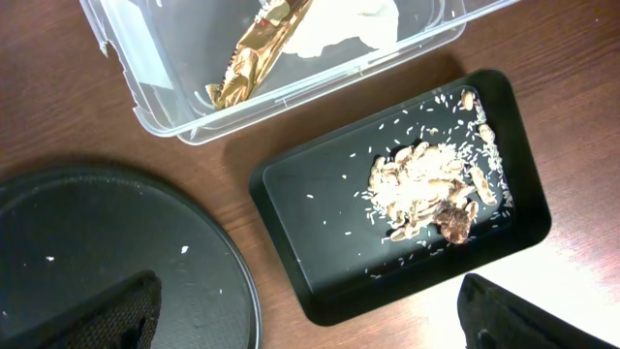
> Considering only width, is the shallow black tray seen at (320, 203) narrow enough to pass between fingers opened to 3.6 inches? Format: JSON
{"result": false}
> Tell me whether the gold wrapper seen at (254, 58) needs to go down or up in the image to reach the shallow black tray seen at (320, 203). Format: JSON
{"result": "down"}
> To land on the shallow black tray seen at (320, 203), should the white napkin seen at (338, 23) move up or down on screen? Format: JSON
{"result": "down"}
